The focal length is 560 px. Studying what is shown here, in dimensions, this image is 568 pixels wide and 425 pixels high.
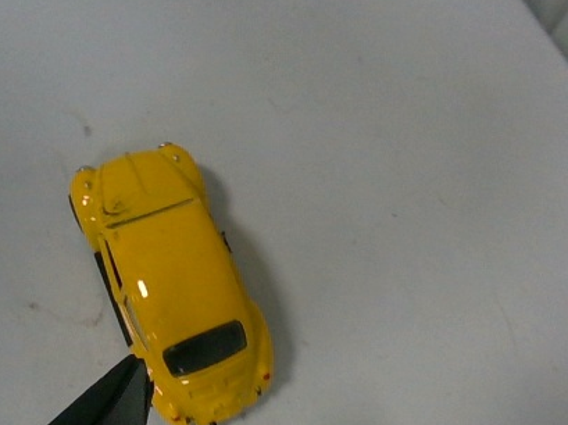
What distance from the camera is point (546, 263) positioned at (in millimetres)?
248

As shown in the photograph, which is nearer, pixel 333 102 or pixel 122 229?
pixel 122 229

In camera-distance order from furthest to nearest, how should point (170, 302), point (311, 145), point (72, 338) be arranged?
point (311, 145), point (72, 338), point (170, 302)

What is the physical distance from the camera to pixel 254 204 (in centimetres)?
23.7

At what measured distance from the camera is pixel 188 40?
27.4 centimetres

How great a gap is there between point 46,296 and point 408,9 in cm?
23.9

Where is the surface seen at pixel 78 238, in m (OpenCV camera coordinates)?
(-0.080, 0.010, 0.218)

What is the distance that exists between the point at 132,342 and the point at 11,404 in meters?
0.05

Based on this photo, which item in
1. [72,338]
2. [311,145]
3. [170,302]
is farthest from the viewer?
[311,145]

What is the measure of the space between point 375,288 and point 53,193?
13.6 cm

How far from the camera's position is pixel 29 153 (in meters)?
0.23

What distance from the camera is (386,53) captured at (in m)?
0.29

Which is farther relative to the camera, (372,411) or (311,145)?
(311,145)

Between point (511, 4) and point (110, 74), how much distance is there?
23.0cm

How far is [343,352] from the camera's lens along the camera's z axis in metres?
0.21

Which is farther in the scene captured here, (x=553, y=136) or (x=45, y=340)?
(x=553, y=136)

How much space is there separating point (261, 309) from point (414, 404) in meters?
0.07

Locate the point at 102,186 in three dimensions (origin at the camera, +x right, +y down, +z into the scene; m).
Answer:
(-0.063, -0.009, 0.195)

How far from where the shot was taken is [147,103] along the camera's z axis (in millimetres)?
252

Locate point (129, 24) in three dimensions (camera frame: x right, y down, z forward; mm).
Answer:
(-74, -91, 272)

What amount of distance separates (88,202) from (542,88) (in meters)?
0.24

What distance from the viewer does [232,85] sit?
0.869ft

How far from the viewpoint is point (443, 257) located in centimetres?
24.0
